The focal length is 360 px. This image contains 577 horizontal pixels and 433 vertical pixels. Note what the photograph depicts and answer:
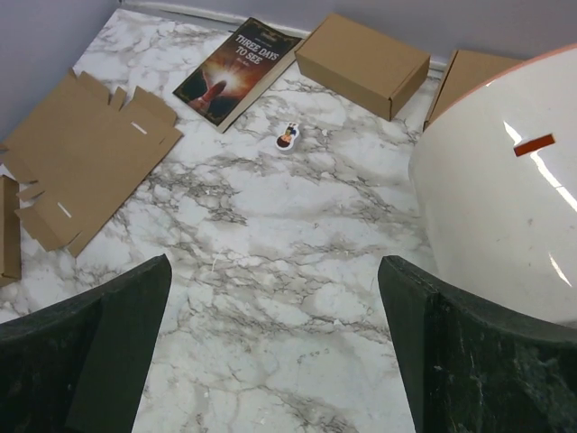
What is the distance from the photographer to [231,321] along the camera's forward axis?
0.482 meters

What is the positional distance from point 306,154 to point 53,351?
491 mm

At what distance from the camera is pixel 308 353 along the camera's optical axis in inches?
17.53

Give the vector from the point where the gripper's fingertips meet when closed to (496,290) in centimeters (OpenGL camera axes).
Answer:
(14.4, -3.0, -8.5)

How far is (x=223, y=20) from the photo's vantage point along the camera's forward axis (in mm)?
697

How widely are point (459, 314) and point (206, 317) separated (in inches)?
17.84

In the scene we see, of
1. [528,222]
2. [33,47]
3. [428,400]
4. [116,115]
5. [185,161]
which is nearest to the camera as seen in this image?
[428,400]

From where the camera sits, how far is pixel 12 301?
1.910 feet

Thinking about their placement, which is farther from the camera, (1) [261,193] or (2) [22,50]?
(2) [22,50]

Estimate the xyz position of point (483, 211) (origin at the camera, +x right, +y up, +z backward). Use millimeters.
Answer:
(135, 5, -245)

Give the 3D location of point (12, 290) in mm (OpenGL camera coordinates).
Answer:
(-467, -122, -589)

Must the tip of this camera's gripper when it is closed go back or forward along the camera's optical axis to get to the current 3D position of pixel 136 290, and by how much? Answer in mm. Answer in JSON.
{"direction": "back", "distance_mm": 35}

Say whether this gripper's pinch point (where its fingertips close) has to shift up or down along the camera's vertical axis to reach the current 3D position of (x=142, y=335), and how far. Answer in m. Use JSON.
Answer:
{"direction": "down", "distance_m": 0.021}

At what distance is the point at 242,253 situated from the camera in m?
0.513

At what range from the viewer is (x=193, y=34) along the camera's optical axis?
70.0cm

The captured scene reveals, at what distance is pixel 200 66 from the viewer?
651 millimetres

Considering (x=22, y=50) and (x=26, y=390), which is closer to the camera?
(x=26, y=390)

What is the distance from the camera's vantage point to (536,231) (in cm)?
21.6

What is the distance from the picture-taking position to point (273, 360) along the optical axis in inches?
17.80

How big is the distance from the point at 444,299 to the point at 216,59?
0.658 metres

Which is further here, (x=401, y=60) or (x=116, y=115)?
(x=116, y=115)

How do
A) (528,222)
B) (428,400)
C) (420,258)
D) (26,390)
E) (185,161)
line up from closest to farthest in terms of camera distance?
(26,390) → (428,400) → (528,222) → (420,258) → (185,161)

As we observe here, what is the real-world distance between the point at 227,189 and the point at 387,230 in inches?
9.78

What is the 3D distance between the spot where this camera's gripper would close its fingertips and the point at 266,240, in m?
0.362

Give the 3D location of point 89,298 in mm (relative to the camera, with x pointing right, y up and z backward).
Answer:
(-55, -22, -97)

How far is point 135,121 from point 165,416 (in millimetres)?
494

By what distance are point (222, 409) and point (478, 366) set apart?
1.463 feet
